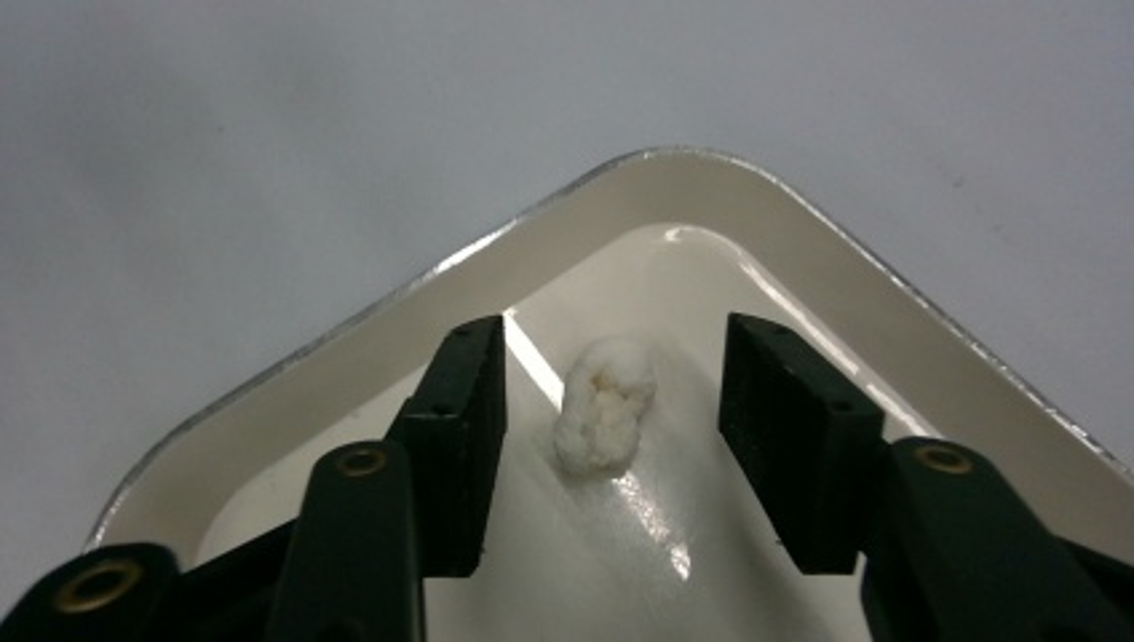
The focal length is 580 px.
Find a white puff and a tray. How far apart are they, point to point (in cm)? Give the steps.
White puff: at (611, 383), depth: about 10.9 cm
Tray: at (640, 555), depth: about 10.5 cm
Offset across the image: about 3.1 cm
Depth offset = 10.9 - 10.5 = 0.4 cm
Straight-line distance = sqrt(offset across the image^2 + depth offset^2) = sqrt(3.1^2 + 0.4^2) = 3.1 cm
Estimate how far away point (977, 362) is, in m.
0.10
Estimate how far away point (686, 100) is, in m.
0.16
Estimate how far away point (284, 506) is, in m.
0.11
